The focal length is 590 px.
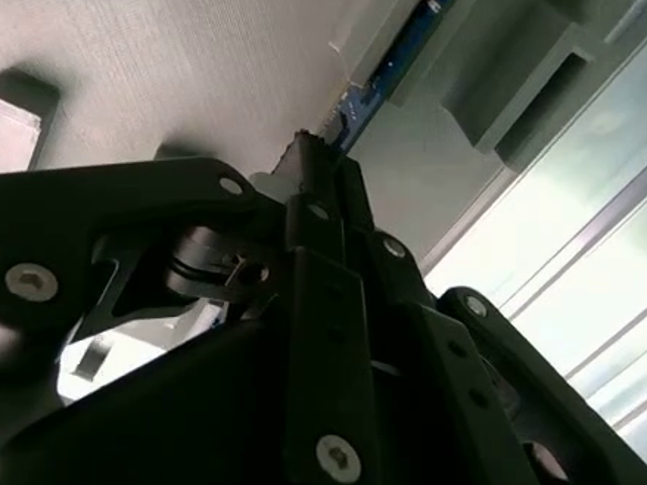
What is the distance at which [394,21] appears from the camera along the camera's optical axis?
124mm

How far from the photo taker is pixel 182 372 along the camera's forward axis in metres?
0.075

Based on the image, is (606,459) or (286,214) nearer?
(606,459)

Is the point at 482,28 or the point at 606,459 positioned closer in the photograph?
the point at 606,459

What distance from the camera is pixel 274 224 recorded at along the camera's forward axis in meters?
0.117

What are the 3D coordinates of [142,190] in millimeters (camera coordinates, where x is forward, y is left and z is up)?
(99, 32, 9)

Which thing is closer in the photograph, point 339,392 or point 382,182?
point 339,392

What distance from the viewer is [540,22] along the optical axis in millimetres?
138

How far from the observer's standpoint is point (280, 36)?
148 millimetres

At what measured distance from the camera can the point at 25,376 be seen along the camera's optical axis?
7.1cm

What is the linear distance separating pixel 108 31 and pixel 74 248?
86 millimetres

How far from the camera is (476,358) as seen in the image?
0.096 metres

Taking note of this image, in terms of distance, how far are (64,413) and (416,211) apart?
13.2cm

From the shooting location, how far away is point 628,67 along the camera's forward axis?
0.164 metres

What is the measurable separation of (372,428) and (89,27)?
0.123 meters

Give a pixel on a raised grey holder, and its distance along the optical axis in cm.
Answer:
(376, 2), 13.4 cm

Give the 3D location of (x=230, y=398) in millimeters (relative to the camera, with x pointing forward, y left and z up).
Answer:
(75, 12, -20)

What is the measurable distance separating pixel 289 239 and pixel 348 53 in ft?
0.176
